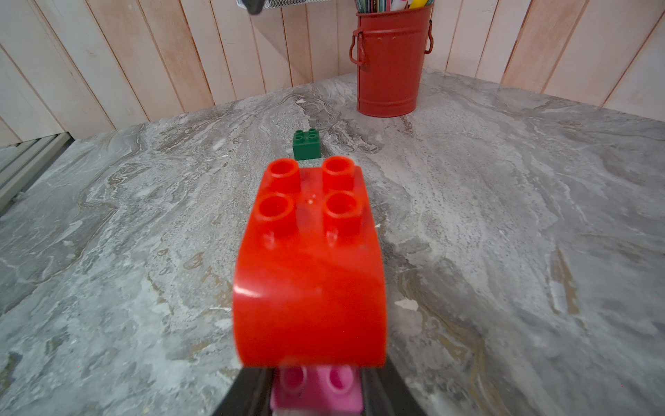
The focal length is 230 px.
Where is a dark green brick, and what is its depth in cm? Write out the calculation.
Location: (307, 144)
Endpoints: (304, 131), (308, 159)
Size in the image = sqrt((308 - 304)^2 + (159 - 131)^2) = 28 px
Physical size: about 3.3 cm
Depth = focal length * physical size / size in the image = 230 * 3.3 / 28 = 27.1 cm
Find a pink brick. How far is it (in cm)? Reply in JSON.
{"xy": [316, 392], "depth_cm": 6.7}
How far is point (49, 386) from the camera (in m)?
0.13
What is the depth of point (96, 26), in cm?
38.9
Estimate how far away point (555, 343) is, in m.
0.12
